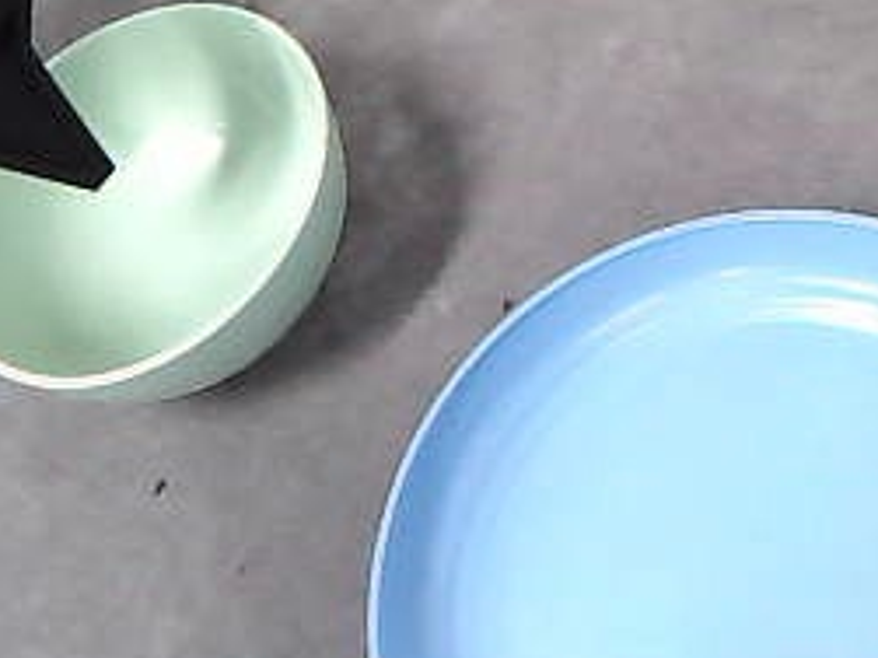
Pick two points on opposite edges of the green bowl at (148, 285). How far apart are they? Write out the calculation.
Actual span ≈ 13.2 cm
Edges: (13, 376), (299, 45)
Apparent span = sqrt((299 - 13)^2 + (376 - 45)^2) = 437 px
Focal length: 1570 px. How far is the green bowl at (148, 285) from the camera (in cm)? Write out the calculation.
Distance from the camera = focal length * actual span / apparent span = 1570 * 13.2 / 437 = 47.4 cm
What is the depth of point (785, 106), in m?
0.475
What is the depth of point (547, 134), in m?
0.501
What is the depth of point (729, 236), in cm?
43.5
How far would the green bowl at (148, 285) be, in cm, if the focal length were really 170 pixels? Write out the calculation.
Distance from the camera = focal length * actual span / apparent span = 170 * 13.2 / 437 = 5.1 cm
